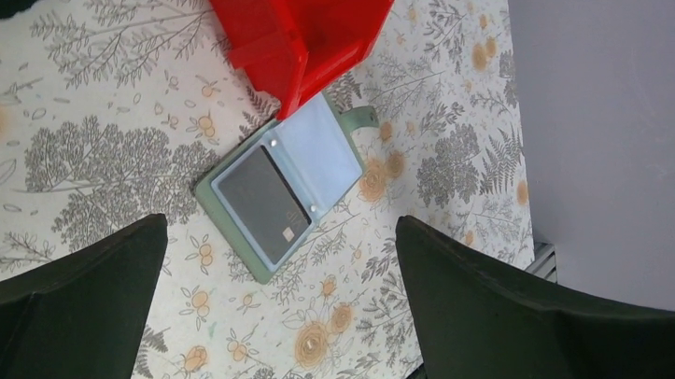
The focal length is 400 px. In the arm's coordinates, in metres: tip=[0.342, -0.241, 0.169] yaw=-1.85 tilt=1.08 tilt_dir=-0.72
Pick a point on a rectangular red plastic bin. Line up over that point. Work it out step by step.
Rectangular red plastic bin: at (316, 35)
Where the gripper would land: (140, 207)
Offset right in the picture ~ 0.151 m
Offset up in the picture ~ 0.152 m
Picture right, in the arm's axes = (cos(yaw), sin(yaw)) = (cos(-1.85), sin(-1.85)) = (-0.276, -0.961)
Picture up, in the arm's axes = (-sin(yaw), cos(yaw)) = (0.961, -0.276)
Move = offset right * picture right + offset up * picture up = 0.151 * (-0.276, -0.961) + 0.152 * (0.961, -0.276) = (0.104, -0.187) m
Target = tip + move = (0.342, -0.241) + (0.104, -0.187) = (0.446, -0.428) m
Length of the move = sqrt(0.104**2 + (-0.187)**2) = 0.214 m
Already lined up (within 0.02 m)? 0.214 >= 0.02, so no
